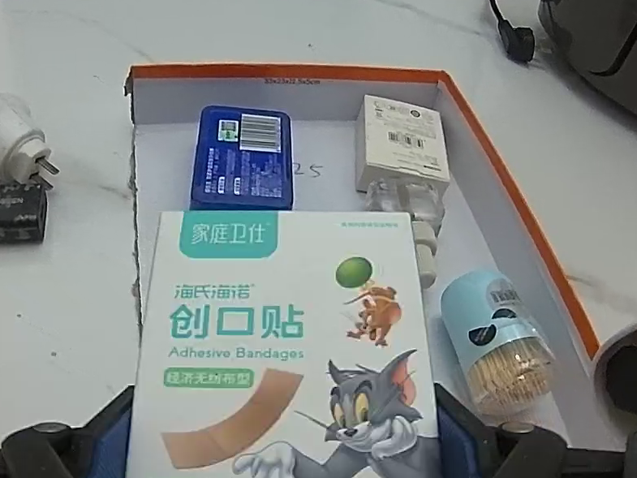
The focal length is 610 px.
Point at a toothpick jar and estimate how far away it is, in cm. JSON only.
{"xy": [499, 338], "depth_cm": 29.1}
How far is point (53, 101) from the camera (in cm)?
42.4
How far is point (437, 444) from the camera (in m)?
0.12
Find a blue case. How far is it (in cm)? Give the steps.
Pixel: (243, 161)
Edge pixels: (195, 157), (291, 157)
Apparent size = 291 − 195 = 96 px
True size ≈ 5.8 cm
Depth = focal length × true size ÷ apparent size = 610 × 5.8 ÷ 96 = 36.9 cm
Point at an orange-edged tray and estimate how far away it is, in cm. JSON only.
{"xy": [515, 201], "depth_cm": 35.7}
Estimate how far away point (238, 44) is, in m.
0.50
